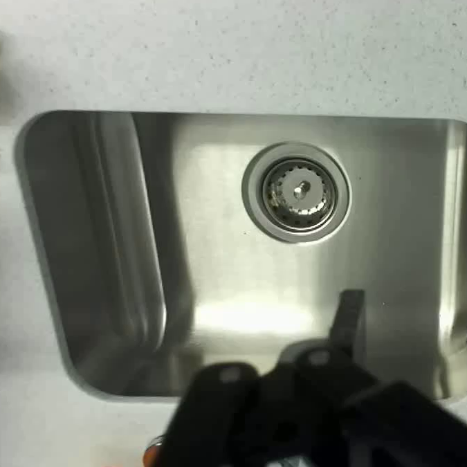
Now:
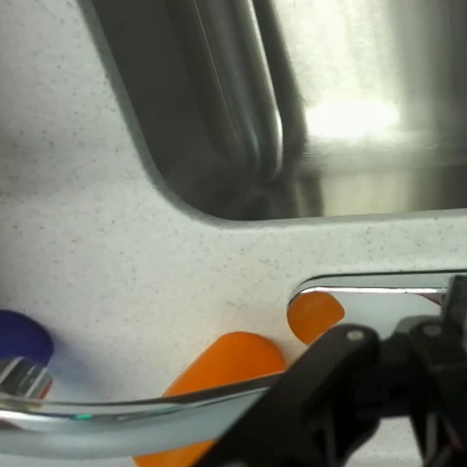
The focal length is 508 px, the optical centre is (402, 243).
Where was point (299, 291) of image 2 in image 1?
[153, 443]
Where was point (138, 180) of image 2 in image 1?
[58, 370]
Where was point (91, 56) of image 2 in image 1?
[43, 305]
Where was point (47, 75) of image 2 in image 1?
[13, 312]
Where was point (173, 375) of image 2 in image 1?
out of view
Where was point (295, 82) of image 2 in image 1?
[180, 289]
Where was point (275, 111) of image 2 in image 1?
[162, 304]
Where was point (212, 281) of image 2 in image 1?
[95, 433]
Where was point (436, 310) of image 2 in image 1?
hidden
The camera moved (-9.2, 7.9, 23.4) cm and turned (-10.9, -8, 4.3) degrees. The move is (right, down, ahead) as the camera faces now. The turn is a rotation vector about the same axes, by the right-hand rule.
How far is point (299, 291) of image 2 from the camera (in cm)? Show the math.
Same point in image 1: (153, 443)
Lens distortion: small
Corrected for the turn = (153, 443) rotated by (10.9, 8, -4.3) degrees = (257, 344)
Parallax in y = 344 - 291 = 53 px
Pixels from centre = 344 - 243 = 101 px
Depth = (focal length · move down - pixels from centre · move ahead) / parallax = (508 · 7.9 - 101 · 23.4) / 53 = (4013.2 - 2363.4) / 53 = 1649.8 / 53 = 31.1 cm
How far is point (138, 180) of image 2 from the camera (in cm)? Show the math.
Same point in image 1: (58, 370)
Lens distortion: small
Corrected for the turn = (58, 370) rotated by (10.9, 8, -4.3) degrees = (167, 285)
Parallax in y = 285 - 180 = 105 px
Pixels from centre = 285 - 243 = 42 px
Depth = (focal length · move down - pixels from centre · move ahead) / parallax = (508 · 7.9 - 42 · 23.4) / 105 = (4013.2 - 982.8) / 105 = 3030.4 / 105 = 28.9 cm
